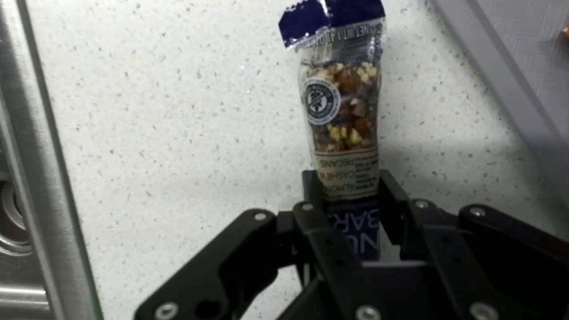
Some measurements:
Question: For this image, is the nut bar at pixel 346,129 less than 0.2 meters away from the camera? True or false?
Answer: true

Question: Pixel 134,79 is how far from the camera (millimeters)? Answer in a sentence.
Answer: The distance from the camera to pixel 134,79 is 205 millimeters.

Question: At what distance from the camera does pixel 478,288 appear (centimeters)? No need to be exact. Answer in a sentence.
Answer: In camera coordinates, pixel 478,288 has a depth of 8 centimeters.

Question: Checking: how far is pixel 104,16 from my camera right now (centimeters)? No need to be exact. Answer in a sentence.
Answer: The distance between the lens and pixel 104,16 is 20 centimeters.

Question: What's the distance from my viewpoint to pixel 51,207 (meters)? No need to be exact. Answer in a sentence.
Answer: The depth of pixel 51,207 is 0.24 meters.

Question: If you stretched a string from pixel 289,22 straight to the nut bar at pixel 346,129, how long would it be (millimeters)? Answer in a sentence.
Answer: The distance of pixel 289,22 from the nut bar at pixel 346,129 is about 51 millimeters.

